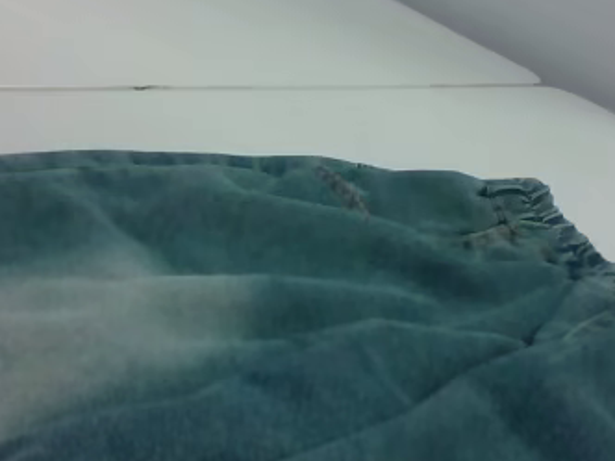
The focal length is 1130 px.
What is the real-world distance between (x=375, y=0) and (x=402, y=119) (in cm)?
34.0

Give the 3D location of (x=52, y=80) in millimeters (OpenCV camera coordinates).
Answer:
(-129, -76, 568)

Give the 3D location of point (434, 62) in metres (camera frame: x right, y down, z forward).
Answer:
(0.098, -0.131, 0.887)

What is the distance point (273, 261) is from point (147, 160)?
81mm

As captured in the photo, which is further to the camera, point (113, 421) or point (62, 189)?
point (62, 189)

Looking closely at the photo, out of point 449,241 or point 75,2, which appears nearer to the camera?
point 449,241

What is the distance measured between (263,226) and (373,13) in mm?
547

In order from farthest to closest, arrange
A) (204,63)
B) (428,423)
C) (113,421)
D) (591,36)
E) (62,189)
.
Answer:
(591,36), (204,63), (62,189), (428,423), (113,421)

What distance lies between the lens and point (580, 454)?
38.7cm

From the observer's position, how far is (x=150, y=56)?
66.0 centimetres

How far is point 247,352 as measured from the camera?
13.97 inches

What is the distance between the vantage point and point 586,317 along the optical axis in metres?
0.450

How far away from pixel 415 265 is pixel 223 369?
153 millimetres

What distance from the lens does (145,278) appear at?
38.5 cm

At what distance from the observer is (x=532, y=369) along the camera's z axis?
40.4cm

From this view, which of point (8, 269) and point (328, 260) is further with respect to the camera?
point (328, 260)

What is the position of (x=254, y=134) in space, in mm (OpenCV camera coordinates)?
(-28, -51, 597)

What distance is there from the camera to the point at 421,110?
2.453 feet

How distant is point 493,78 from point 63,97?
0.444 metres

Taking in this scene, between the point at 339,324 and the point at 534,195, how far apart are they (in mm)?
219

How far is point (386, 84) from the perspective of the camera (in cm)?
78.1

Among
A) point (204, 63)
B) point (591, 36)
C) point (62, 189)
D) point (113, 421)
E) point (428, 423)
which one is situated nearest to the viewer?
point (113, 421)

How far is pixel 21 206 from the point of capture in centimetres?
41.6
